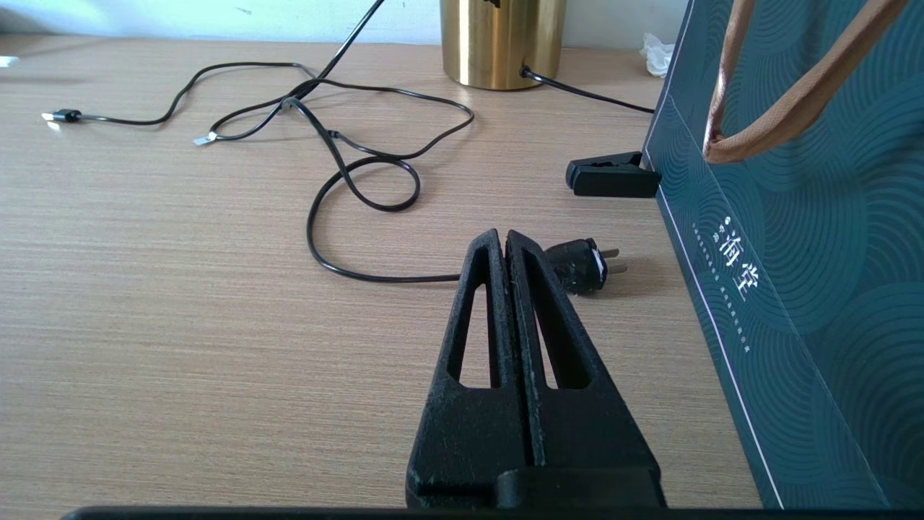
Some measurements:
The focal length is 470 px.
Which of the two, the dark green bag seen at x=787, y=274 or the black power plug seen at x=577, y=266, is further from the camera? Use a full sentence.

Checking the dark green bag seen at x=787, y=274 against the black power plug seen at x=577, y=266, the farther from the camera turns out to be the black power plug.

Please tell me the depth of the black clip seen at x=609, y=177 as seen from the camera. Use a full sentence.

The estimated depth of the black clip seen at x=609, y=177 from the camera is 33.6 centimetres.

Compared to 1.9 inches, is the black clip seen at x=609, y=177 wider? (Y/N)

N

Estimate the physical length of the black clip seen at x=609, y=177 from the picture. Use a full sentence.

At full length, the black clip seen at x=609, y=177 measures close to 6.7 centimetres.

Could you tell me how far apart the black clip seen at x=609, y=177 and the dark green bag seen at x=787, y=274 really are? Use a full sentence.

The dark green bag seen at x=787, y=274 lies at a distance from the black clip seen at x=609, y=177 of about 16.3 centimetres.

